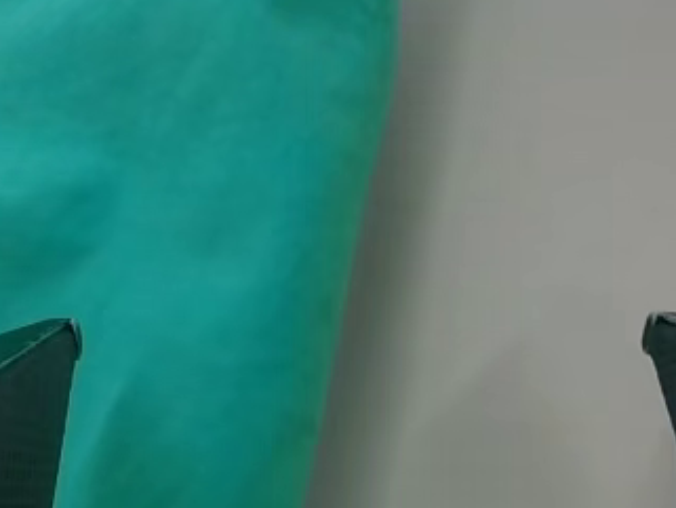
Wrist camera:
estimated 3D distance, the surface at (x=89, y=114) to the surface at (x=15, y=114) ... 1.4 centimeters
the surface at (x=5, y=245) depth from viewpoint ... 12.5 centimeters
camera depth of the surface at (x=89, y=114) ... 12.9 centimeters
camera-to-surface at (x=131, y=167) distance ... 12.4 centimeters
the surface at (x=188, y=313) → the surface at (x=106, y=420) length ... 1.8 centimeters
